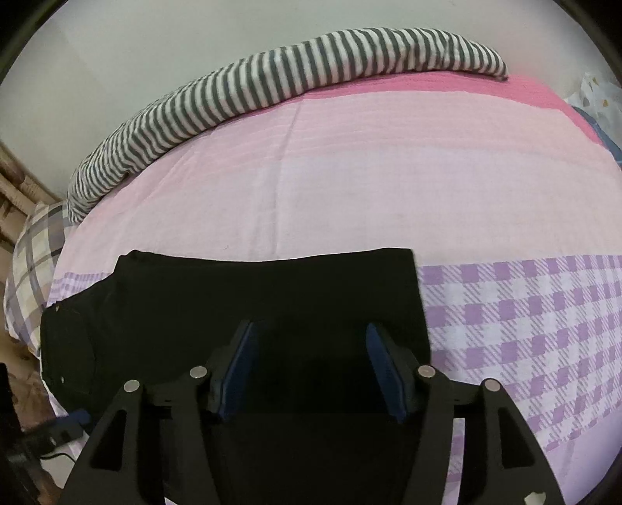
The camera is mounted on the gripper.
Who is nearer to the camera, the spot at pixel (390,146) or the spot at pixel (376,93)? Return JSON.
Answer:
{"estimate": "spot at pixel (390,146)"}
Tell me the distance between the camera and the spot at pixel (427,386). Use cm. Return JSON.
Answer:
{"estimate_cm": 6.5}
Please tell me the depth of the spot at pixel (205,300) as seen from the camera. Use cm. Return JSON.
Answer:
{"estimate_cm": 15.4}
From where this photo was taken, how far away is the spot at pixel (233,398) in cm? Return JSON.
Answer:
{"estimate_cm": 7.3}
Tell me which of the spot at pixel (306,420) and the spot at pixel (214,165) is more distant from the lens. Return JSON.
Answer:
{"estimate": "spot at pixel (214,165)"}
